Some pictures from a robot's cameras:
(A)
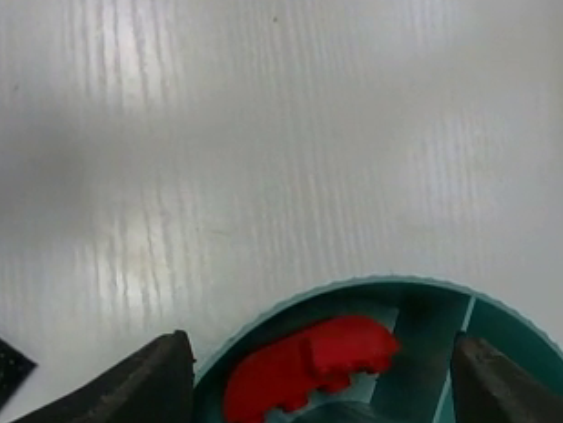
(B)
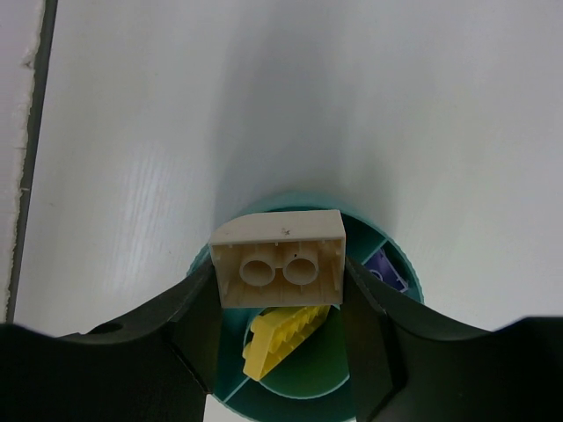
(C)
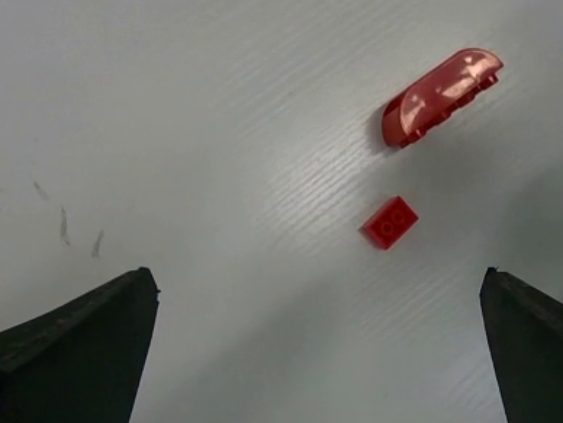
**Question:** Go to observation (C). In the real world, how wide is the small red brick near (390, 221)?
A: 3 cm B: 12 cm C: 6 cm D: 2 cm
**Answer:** D

